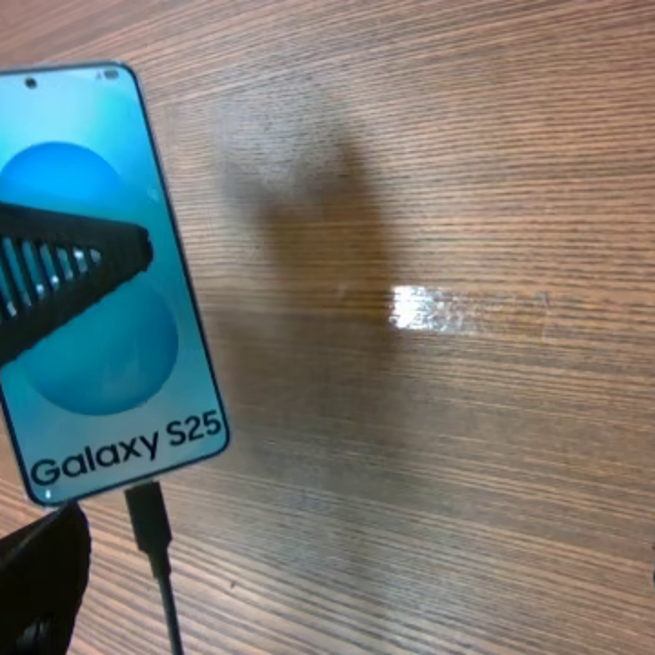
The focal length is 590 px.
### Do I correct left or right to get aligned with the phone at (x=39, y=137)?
Confirmed: left.

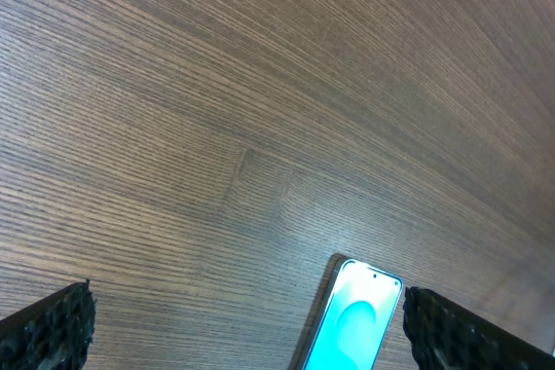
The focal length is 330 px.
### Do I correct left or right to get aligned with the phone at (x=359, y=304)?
Confirmed: right.

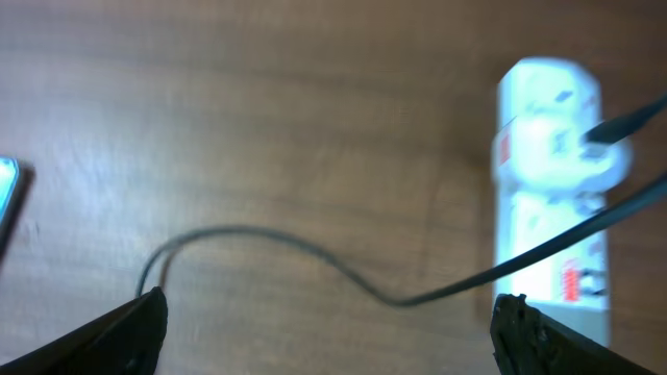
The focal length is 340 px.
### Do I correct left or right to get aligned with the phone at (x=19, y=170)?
Confirmed: left.

